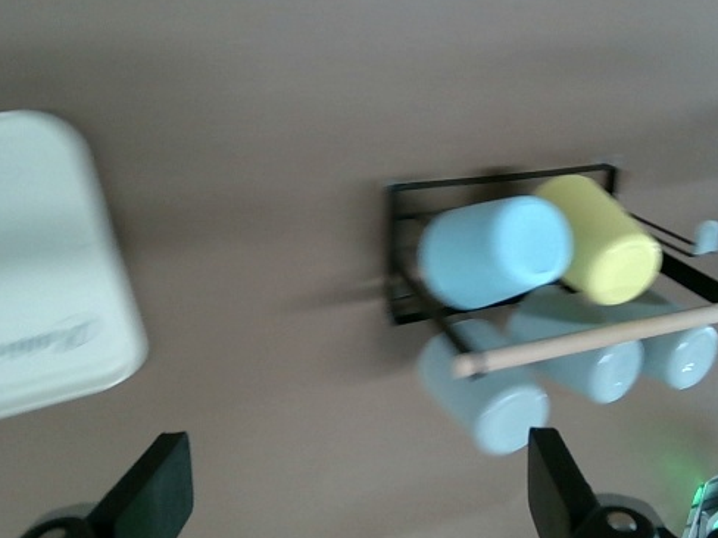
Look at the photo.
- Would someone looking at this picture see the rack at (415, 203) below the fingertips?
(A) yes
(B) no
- B
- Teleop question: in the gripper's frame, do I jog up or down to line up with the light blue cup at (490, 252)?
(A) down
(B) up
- B
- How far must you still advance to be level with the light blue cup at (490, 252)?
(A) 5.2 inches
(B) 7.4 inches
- B
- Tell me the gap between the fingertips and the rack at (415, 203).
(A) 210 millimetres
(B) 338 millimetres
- B
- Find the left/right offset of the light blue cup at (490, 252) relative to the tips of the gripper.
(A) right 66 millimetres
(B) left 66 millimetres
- A
